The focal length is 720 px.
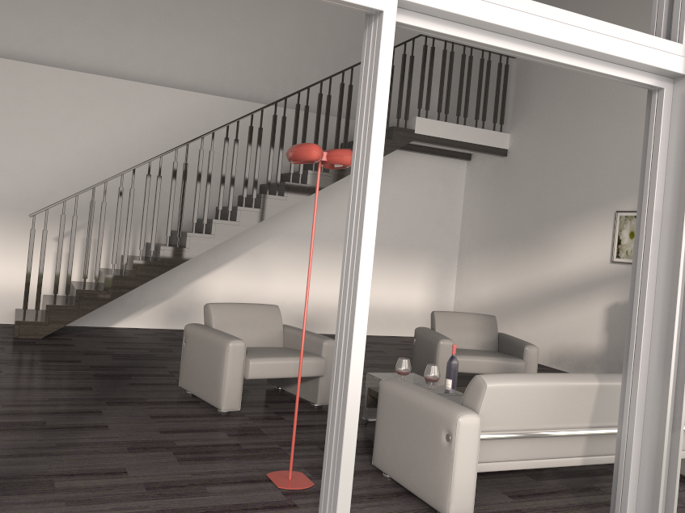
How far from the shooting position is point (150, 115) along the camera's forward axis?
8834mm

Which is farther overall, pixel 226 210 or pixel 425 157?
pixel 425 157

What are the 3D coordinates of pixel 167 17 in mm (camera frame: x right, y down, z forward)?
(-2398, -3288, 9815)

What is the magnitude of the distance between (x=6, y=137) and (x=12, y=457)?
5373 mm

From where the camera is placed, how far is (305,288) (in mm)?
9797

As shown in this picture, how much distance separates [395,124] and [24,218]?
15.7 ft

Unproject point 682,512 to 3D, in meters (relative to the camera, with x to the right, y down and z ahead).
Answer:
(1.85, 1.40, 3.90)

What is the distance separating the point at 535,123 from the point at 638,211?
614 centimetres

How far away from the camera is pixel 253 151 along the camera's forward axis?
939 centimetres

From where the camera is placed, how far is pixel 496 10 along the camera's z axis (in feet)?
9.20

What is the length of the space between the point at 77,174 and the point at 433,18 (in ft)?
22.1

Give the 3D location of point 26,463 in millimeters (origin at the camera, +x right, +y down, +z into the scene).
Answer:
(-1640, 1073, 3806)

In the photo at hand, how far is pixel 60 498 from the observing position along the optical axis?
3374 millimetres

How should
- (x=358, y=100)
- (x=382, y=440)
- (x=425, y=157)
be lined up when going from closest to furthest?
(x=358, y=100) → (x=382, y=440) → (x=425, y=157)

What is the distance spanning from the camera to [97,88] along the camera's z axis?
8.56 m

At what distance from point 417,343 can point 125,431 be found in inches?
122

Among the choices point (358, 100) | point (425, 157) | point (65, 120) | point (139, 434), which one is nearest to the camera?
point (358, 100)

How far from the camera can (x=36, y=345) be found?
7164 millimetres

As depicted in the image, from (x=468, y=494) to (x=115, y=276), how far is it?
17.7 ft

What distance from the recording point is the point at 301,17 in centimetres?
1059

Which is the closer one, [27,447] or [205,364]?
[27,447]

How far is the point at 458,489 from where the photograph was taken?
344 centimetres

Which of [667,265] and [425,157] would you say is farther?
[425,157]
